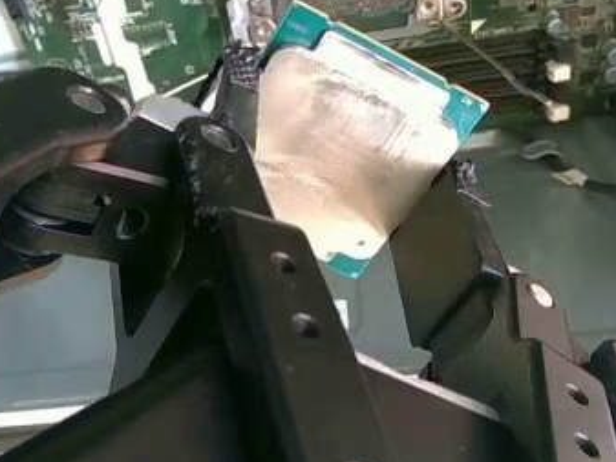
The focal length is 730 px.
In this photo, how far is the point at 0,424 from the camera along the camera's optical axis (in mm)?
240

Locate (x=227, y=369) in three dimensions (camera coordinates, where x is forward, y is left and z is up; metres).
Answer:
(0.078, 0.009, -0.015)

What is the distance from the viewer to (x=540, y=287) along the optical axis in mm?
123

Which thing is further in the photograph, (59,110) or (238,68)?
(238,68)

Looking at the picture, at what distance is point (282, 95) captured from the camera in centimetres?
13.8

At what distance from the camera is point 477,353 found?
0.113 metres

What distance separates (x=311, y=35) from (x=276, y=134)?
2.1 centimetres

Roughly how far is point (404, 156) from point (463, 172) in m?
0.013

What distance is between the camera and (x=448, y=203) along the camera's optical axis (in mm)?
142

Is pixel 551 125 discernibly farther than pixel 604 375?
Yes

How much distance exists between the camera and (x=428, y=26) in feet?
1.010

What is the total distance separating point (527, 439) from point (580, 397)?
0.013m

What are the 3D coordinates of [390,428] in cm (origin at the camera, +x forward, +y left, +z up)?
(8.1, -0.9, -2.2)

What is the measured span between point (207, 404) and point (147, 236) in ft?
0.136

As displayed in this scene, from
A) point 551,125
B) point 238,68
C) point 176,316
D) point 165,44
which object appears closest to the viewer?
point 176,316

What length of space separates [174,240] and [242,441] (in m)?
0.042

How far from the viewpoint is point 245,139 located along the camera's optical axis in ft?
0.408

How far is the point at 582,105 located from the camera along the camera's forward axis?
33.5 centimetres

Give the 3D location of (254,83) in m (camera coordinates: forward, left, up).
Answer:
(0.133, 0.010, 0.027)

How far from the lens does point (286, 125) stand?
142 millimetres

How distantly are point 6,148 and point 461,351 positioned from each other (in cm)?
7.5

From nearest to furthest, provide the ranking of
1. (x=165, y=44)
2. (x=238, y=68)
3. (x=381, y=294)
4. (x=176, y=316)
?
1. (x=176, y=316)
2. (x=238, y=68)
3. (x=381, y=294)
4. (x=165, y=44)
